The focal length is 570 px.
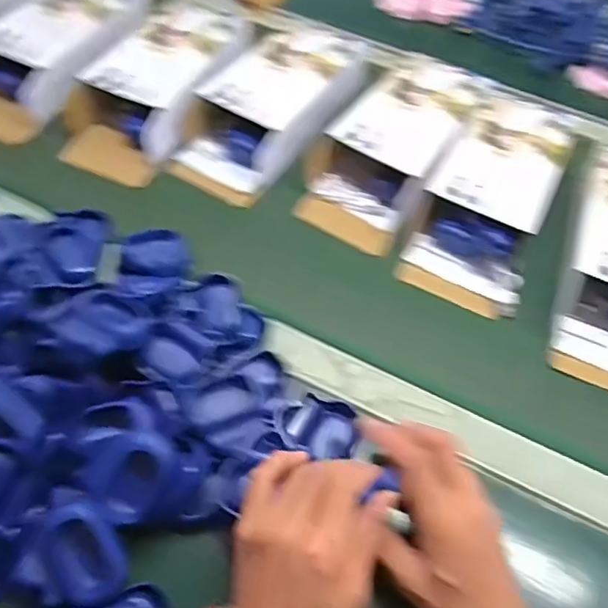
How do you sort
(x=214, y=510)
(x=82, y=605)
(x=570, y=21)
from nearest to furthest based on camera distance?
(x=82, y=605) → (x=214, y=510) → (x=570, y=21)

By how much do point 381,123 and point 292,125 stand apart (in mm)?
93

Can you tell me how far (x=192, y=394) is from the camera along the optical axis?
40.4cm

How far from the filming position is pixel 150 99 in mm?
562

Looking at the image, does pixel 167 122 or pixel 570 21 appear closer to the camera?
pixel 167 122

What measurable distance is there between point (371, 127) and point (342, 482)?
368 millimetres

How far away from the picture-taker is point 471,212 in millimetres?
520

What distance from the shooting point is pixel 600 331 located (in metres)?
0.52

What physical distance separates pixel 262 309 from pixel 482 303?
0.20m

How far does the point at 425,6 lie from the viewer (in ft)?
2.48

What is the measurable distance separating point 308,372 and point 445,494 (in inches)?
5.67

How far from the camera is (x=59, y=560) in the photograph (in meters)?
0.34

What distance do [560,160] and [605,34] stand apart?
275mm

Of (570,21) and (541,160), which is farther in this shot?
(570,21)

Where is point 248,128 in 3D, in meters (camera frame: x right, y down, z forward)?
(-0.056, -0.174, 0.563)

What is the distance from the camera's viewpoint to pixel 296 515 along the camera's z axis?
32.0 centimetres

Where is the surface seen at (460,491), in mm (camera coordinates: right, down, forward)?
(98, 117, 356)

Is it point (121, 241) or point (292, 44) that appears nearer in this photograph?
point (121, 241)

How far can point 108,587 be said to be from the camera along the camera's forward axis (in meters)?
0.33

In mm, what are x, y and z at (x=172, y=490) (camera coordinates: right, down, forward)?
(-86, 122, 366)

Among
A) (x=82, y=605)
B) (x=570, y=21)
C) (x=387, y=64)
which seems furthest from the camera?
(x=570, y=21)

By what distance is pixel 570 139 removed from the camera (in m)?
0.58

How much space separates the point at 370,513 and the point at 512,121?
42.8 centimetres
